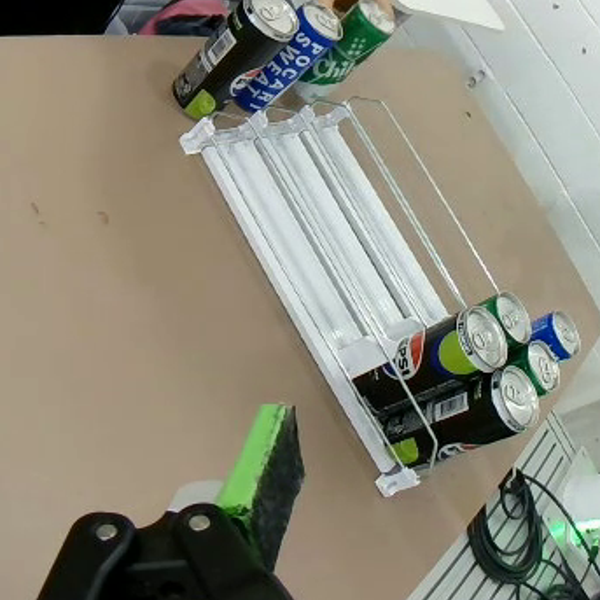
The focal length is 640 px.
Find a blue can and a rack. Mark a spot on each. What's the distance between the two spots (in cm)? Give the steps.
Blue can: at (317, 25), depth ~ 58.7 cm
Rack: at (348, 279), depth ~ 63.3 cm
Offset in the image plane ~ 24.7 cm
Depth offset = 63.3 - 58.7 = 4.6 cm
Total distance = sqrt(offset in the image plane**2 + depth offset**2) = sqrt(24.7**2 + 4.6**2) = 25.1 cm
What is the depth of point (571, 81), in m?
1.934
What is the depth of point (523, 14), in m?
1.976
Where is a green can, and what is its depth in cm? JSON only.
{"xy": [368, 27], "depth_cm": 64.0}
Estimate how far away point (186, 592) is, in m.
0.094
